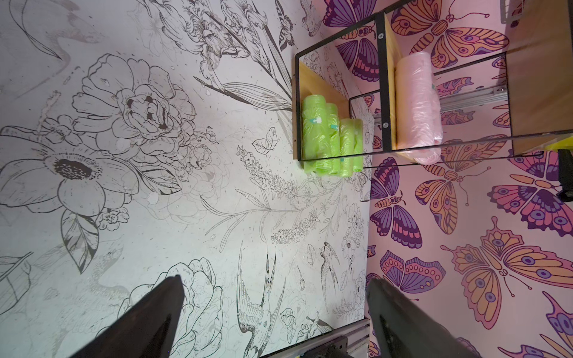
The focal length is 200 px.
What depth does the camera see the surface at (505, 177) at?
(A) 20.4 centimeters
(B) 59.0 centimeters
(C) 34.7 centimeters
B

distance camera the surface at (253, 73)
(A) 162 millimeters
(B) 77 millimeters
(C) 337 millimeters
C

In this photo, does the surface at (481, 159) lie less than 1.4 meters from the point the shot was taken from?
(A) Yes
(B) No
A

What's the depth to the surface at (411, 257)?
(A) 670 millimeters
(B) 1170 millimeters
A

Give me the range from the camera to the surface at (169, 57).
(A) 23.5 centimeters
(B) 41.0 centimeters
A

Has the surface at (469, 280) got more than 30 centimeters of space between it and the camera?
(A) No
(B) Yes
B

